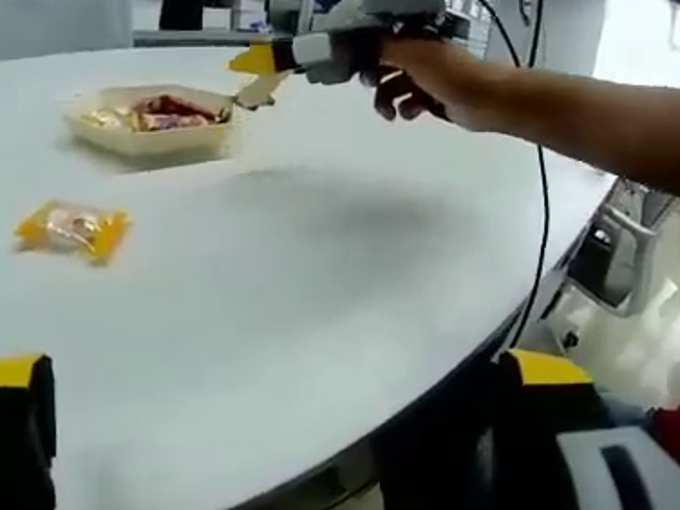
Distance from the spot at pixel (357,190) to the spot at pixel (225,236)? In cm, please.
Just about 14.9cm.
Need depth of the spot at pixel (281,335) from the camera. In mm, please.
Approximately 200mm.
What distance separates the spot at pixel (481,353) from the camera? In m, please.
Approximately 0.241m.
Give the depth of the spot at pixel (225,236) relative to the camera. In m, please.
It's 0.260m away.
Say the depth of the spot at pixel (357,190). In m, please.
Depth: 0.362m.
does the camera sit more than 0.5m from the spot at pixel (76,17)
yes
